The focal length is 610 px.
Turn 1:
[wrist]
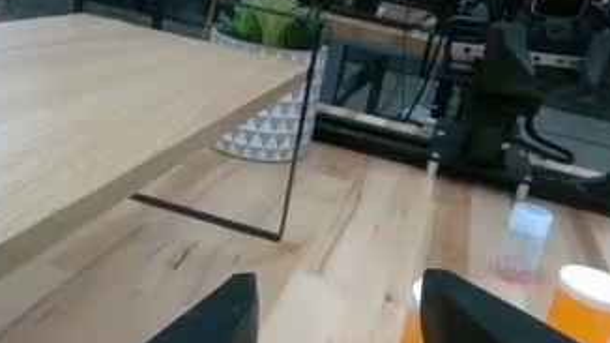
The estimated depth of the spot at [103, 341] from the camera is 35 cm.
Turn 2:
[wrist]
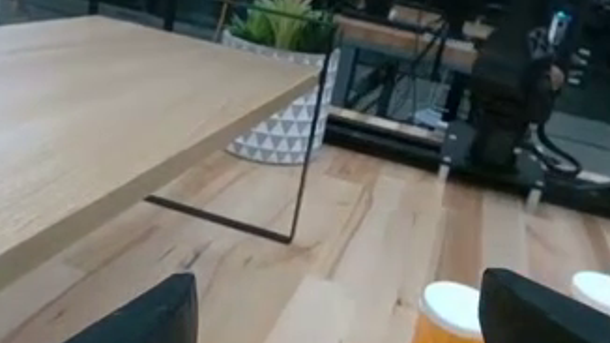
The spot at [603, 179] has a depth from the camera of 76 cm.
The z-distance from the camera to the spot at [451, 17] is 205 cm.
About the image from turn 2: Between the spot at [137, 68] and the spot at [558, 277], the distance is 40 cm.
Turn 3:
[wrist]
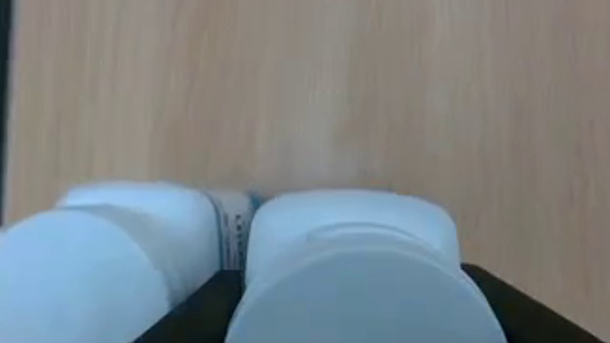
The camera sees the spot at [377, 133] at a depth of 18 cm.
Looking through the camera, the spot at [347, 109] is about 18 cm away.
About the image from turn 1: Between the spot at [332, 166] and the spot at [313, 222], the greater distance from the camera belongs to the spot at [332, 166].
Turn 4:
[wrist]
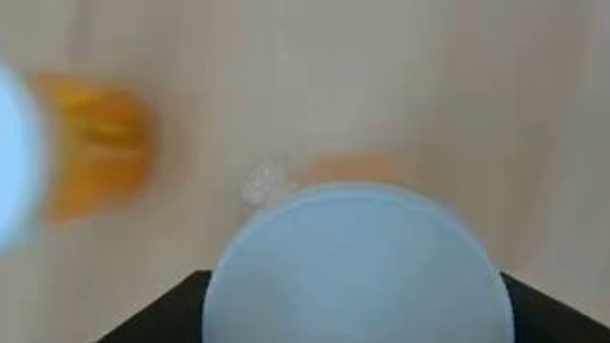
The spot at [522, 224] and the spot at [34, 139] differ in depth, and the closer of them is the spot at [34, 139].
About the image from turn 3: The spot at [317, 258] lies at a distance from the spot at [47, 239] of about 5 cm.
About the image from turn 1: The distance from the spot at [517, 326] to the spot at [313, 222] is 47 cm.
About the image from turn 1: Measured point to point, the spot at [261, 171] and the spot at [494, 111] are 29 cm apart.
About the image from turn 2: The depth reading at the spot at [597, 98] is 404 cm.
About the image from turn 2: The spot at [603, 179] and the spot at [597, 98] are 366 cm apart.
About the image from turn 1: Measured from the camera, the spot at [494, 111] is 72 cm away.
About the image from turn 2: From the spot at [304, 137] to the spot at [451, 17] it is 153 cm.
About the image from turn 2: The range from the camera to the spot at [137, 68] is 36 cm.
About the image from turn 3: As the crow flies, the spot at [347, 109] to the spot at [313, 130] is 1 cm.
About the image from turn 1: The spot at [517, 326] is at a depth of 8 cm.
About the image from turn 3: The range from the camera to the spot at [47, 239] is 10 cm.
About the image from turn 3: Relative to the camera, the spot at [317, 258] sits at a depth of 8 cm.
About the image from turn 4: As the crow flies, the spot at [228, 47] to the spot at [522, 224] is 18 cm.
